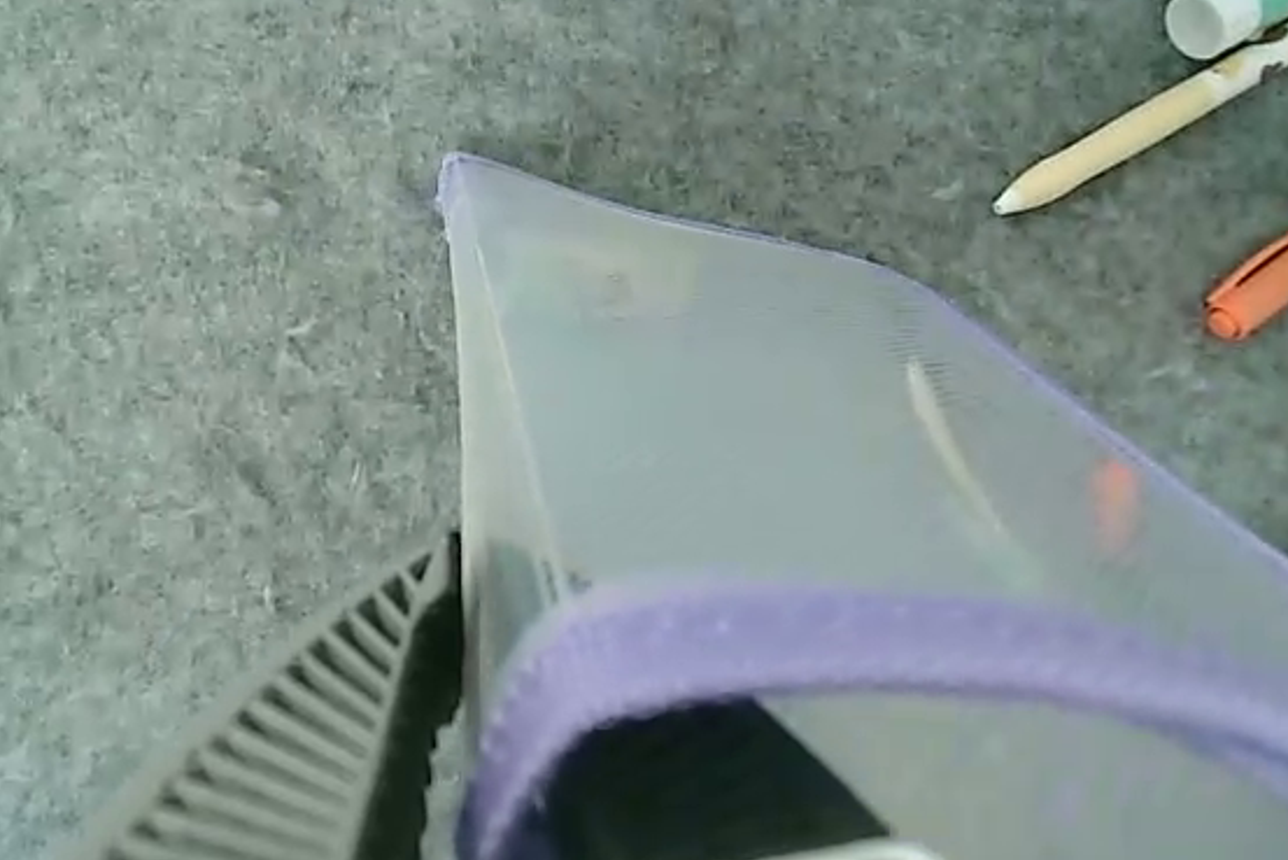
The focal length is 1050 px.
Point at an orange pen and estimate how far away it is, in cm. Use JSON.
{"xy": [1254, 285], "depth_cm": 29.7}
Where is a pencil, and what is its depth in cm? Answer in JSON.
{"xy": [1137, 124], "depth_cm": 29.3}
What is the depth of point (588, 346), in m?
0.220
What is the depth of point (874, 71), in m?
0.293
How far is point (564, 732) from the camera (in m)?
0.093
